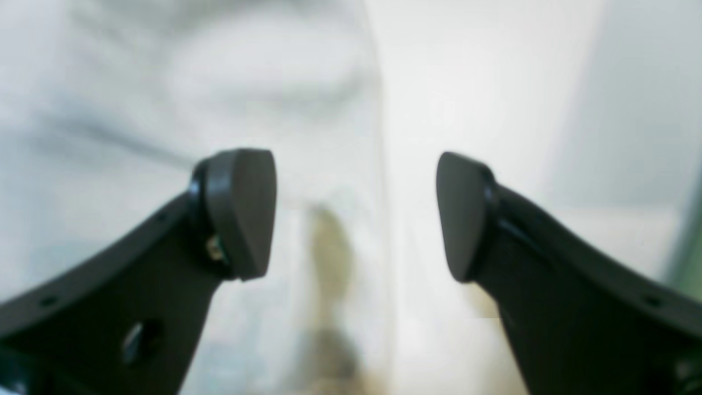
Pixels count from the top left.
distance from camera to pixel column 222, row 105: 16cm.
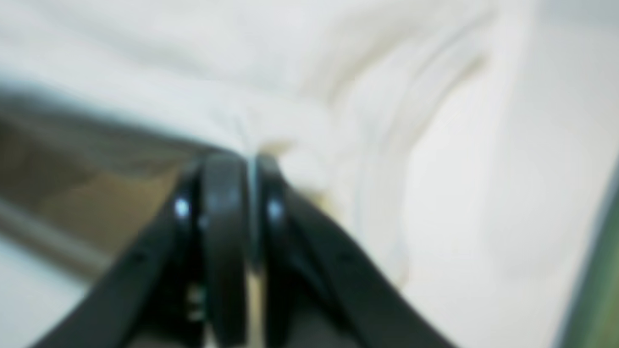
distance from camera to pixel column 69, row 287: 18cm.
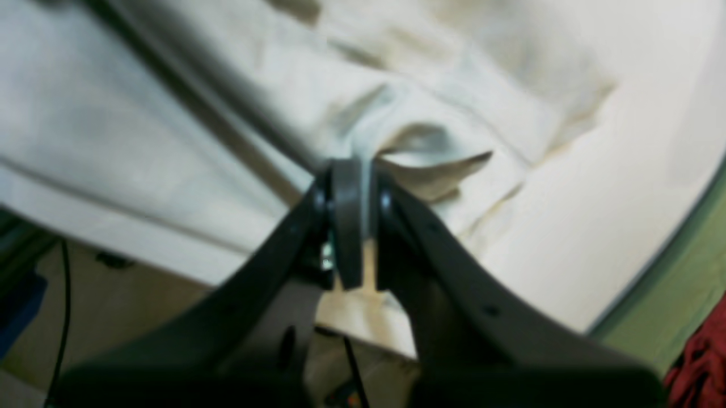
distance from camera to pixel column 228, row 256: 15cm.
